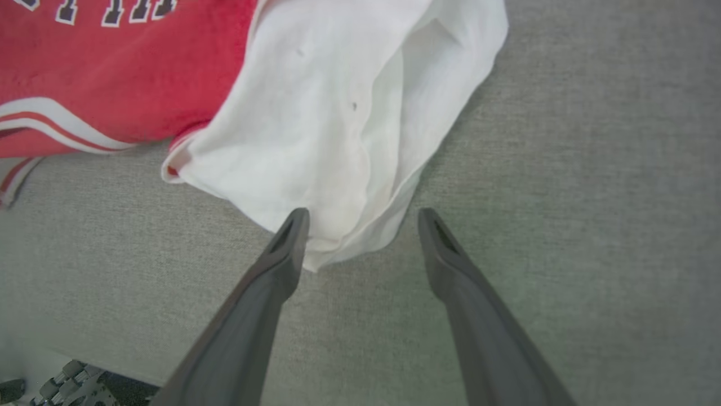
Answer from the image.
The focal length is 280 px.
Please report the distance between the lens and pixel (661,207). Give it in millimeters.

100 mm

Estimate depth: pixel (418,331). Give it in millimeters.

117 mm

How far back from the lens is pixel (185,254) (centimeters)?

14 cm

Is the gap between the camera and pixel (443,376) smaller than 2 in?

no

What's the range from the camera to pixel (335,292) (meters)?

0.12 m

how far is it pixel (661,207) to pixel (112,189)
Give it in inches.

10 in

